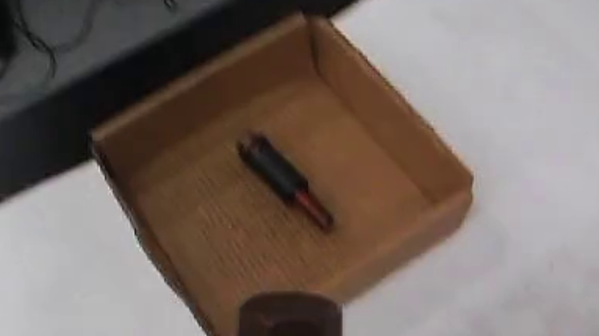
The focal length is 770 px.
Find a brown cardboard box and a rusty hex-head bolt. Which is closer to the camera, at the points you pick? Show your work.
Brown cardboard box: at (379, 253), depth: about 38.9 cm
Rusty hex-head bolt: at (290, 327), depth: about 10.8 cm
Compare the depths: 10.8 < 38.9
Closer: rusty hex-head bolt
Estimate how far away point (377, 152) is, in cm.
46.1
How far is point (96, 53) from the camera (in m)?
1.461
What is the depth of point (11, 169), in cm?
47.8
